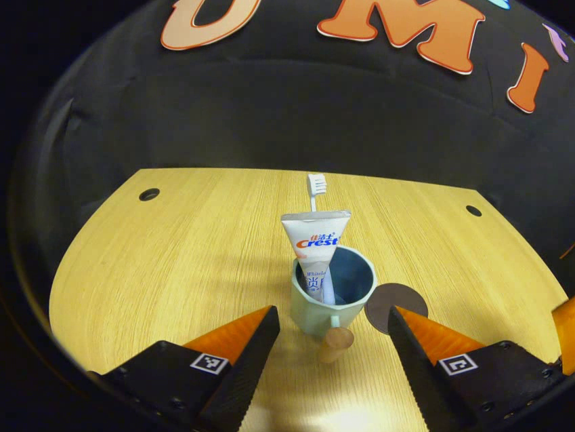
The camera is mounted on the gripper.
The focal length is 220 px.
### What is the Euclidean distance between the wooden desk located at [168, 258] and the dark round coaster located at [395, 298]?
14.3 in

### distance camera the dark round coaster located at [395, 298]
10.3 in.

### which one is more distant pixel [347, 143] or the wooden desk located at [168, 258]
Pixel [347, 143], by depth.

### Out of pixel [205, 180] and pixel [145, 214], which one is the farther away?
Pixel [205, 180], by depth.

